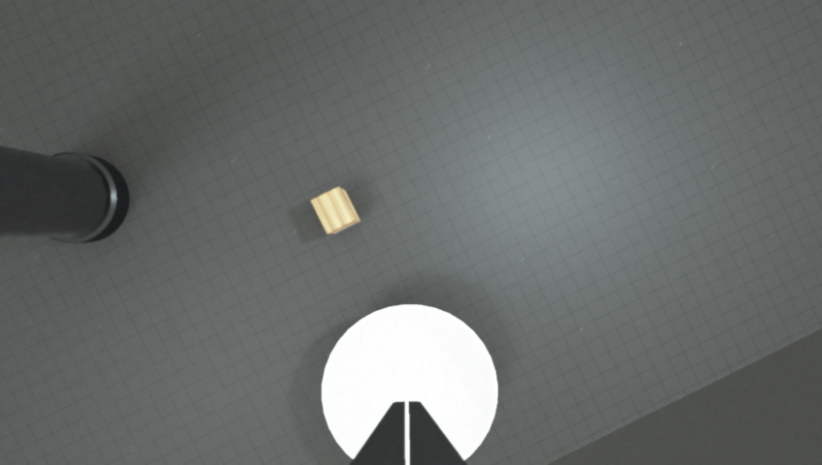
Looking at this frame, should the TCP go left to align with the block? (yes/no)
yes
How far are the gripper fingertips from the bowl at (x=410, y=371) (millimeters)? Reply in plain English.
Looks like 262 millimeters.
Is it an upward or downward move in the gripper's image to point at the block? Reply in plain English.
Up in the wrist-cam view.
how far sideways is the point at (x=749, y=339) from the tool tip
[millimeters] Reply in plain English.
Approximately 364 millimeters to the right.
How far past the fingertips, in the pointing direction, is the block (millimeters)? Reply in plain English.
Looks like 211 millimeters.
